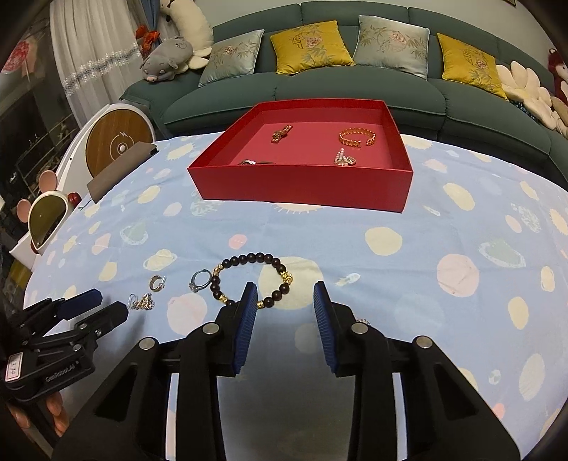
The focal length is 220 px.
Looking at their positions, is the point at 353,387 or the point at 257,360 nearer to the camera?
the point at 353,387

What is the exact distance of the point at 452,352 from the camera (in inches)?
4.02

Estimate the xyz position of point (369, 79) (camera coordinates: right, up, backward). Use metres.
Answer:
(0.341, 0.599, -0.669)

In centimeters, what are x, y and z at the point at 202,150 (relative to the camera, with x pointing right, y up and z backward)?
(-15.5, 15.1, -37.4)

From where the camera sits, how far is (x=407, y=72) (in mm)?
744

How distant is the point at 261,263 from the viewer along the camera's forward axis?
7.31 inches

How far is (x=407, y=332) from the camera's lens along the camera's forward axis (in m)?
0.12

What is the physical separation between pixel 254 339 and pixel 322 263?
0.08 meters

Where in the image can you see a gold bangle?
(357,137)

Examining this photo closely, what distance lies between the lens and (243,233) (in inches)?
8.33

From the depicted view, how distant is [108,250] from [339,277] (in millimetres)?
298

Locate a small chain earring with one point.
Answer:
(362, 321)

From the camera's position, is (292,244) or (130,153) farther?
(130,153)

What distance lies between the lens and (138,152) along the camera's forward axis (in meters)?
0.43

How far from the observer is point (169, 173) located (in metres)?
0.34

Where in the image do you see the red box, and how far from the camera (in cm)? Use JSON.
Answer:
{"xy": [302, 184], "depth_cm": 20.4}

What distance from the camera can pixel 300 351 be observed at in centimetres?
13.1

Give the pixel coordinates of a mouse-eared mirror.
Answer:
(46, 216)

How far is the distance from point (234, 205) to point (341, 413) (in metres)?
0.22

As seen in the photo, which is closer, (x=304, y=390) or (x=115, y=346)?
(x=304, y=390)

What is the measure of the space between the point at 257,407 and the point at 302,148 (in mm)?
312
